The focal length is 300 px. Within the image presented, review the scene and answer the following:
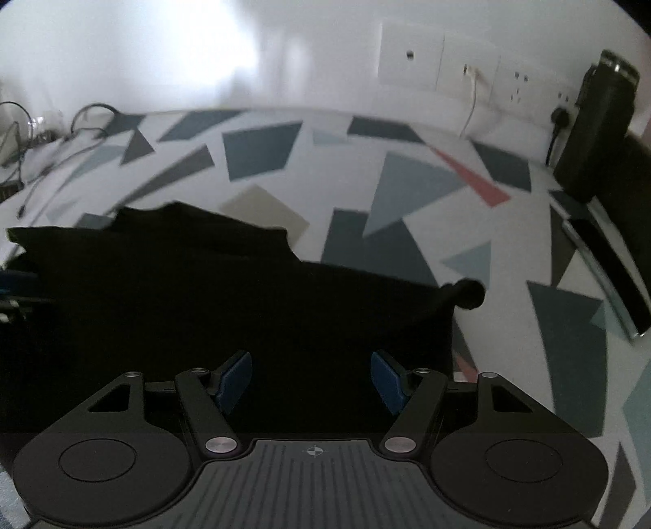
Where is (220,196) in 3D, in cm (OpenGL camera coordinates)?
(-8.5, 8.3, -27.5)

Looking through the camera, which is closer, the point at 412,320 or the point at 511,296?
the point at 412,320

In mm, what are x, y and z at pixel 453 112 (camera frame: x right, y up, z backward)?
(214, 254, -364)

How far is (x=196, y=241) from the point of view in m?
0.19

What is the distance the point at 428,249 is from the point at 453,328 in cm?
7.4

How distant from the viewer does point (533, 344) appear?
7.17 inches

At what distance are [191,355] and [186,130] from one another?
0.37 meters

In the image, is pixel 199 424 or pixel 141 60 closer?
pixel 199 424

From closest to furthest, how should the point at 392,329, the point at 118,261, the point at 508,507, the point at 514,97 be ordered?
the point at 508,507 → the point at 392,329 → the point at 118,261 → the point at 514,97

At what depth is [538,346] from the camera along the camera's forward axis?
0.591 feet

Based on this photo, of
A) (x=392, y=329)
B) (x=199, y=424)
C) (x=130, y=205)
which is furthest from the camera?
(x=130, y=205)

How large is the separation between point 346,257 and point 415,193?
0.390ft

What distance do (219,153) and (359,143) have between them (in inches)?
6.72

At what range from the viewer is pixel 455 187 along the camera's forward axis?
11.59 inches

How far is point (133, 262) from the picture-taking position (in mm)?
173

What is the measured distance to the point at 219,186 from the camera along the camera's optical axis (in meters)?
0.29

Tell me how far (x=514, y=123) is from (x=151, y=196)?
1.684ft

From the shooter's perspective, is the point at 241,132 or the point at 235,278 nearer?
the point at 235,278

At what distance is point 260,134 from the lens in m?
0.36

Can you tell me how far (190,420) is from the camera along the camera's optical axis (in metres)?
0.06

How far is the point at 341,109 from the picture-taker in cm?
40.3

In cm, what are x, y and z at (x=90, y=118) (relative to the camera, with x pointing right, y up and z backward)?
(-44.9, 33.9, -43.3)

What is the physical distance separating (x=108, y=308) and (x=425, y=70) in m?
0.46
